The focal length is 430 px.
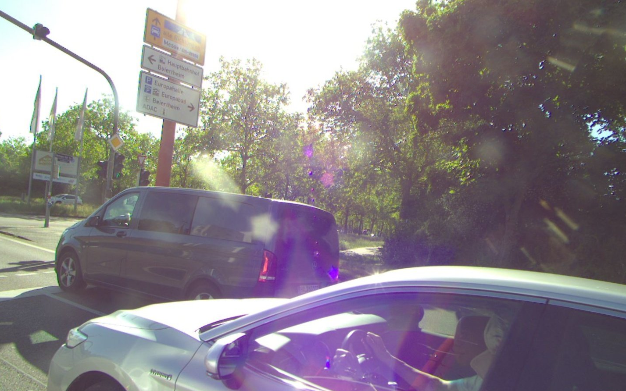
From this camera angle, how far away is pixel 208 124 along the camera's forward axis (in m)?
34.4

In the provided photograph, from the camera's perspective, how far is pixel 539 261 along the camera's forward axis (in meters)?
13.3

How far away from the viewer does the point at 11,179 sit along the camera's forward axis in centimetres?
6111

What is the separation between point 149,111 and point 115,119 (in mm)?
30162

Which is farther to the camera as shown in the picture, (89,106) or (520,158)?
(89,106)

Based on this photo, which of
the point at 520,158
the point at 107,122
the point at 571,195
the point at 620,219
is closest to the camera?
the point at 520,158

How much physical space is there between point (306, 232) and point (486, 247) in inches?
479

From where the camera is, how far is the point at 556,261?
12928 millimetres

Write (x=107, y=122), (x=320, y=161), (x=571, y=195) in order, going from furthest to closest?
(x=107, y=122) > (x=320, y=161) > (x=571, y=195)

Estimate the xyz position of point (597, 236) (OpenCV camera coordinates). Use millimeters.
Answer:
(8320, 1175, 12612)

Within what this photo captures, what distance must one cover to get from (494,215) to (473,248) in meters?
1.62

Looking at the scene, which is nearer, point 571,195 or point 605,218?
point 605,218

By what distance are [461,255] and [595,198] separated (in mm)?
4833

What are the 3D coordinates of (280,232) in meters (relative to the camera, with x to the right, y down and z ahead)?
(-0.37, 0.43, 5.05)

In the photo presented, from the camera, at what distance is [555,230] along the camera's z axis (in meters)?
14.5

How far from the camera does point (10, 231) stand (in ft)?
53.8

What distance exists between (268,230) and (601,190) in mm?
14137

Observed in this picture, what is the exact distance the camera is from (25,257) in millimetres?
10742

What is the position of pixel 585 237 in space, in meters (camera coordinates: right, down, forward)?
(8.21, 1.23, 12.95)

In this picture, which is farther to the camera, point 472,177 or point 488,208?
point 488,208

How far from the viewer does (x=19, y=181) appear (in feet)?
202

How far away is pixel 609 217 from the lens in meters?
14.1

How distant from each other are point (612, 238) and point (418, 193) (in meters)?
22.6
